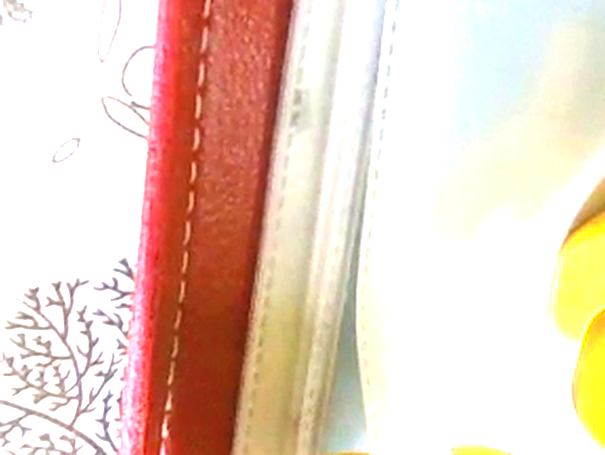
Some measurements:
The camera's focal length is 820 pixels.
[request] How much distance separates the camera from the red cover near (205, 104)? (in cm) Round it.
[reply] 8
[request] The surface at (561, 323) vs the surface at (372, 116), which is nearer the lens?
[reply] surface at (372, 116)
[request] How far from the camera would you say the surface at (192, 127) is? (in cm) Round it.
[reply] 8
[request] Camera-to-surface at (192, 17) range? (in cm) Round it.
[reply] 7
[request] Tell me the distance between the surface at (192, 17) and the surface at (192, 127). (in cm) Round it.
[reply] 1
